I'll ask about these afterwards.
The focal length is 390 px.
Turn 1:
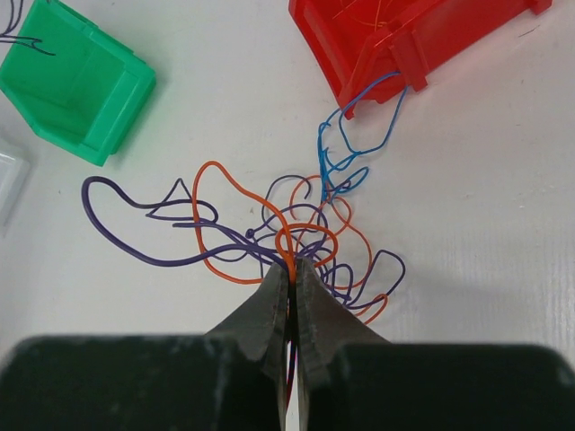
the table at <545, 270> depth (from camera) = 0.24 metres.
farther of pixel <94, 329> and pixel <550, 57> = Pixel <94, 329>.
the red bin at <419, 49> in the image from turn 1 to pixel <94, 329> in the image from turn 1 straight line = 0.41 metres.
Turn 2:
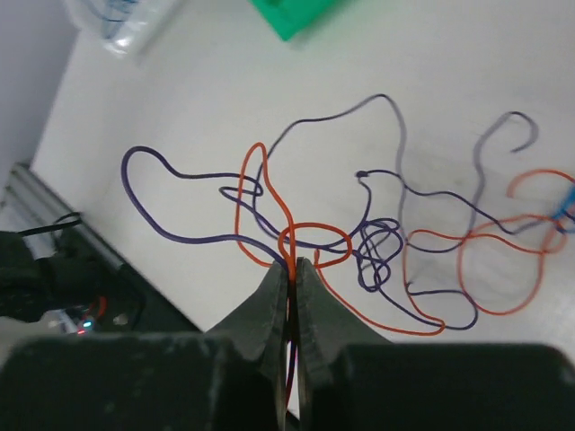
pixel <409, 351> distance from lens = 0.03 metres.
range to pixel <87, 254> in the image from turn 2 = 0.49 metres.
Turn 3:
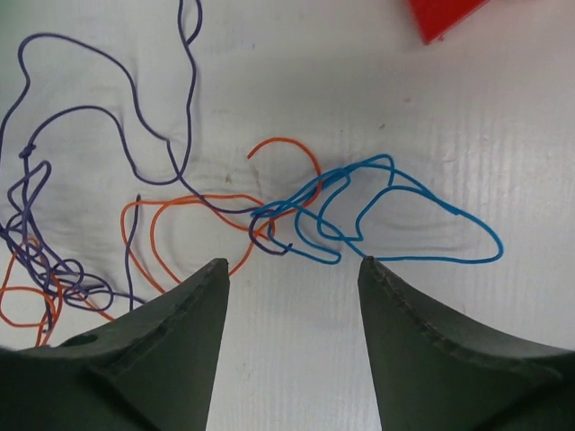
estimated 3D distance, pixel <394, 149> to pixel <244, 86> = 0.09 metres.
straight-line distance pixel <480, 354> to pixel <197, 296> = 0.07 metres.
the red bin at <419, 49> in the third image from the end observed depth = 0.24 metres.
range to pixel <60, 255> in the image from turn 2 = 0.52 metres.
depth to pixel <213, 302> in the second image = 0.38 metres.
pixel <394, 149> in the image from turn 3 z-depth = 0.19 metres.
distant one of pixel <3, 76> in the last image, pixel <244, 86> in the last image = Pixel <3, 76> in the last image.
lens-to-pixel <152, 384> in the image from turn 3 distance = 0.07 metres.
